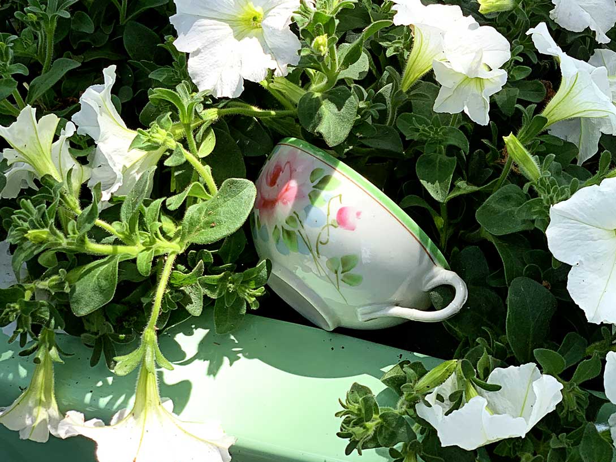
Check the length of the teacup handle at (422, 314). I need it in centimeters. Reply in plain English.
The estimated length of the teacup handle at (422, 314) is 5.0 centimetres.
distance from camera to the teacup handle at (422, 314) (centimeters)? Reply in plain English.
Relative to the camera, the teacup handle at (422, 314) sits at a depth of 65.7 centimetres.
Using depth, how far is the white petunia flower at (151, 436) from the teacup handle at (422, 314) (centimeters)? Reply in plain English.
The estimated distance from the teacup handle at (422, 314) to the white petunia flower at (151, 436) is 13.0 centimetres.
